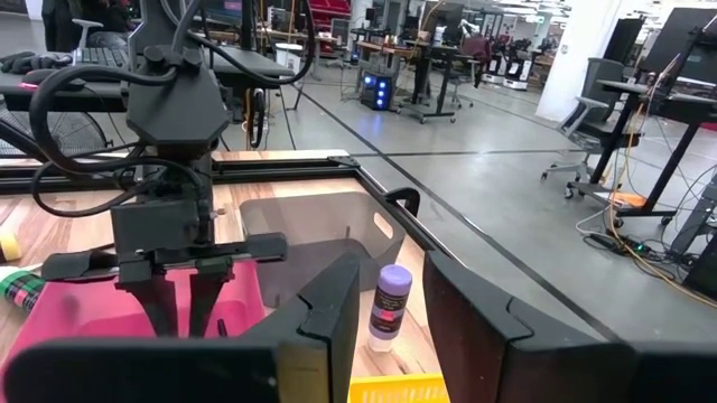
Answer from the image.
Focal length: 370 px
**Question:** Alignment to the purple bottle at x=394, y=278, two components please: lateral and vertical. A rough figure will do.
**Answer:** Move 0.02 m right and 0.14 m down to align with the purple bottle.

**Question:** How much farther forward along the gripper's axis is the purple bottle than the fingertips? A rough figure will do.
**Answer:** Estimated 0.21 m.

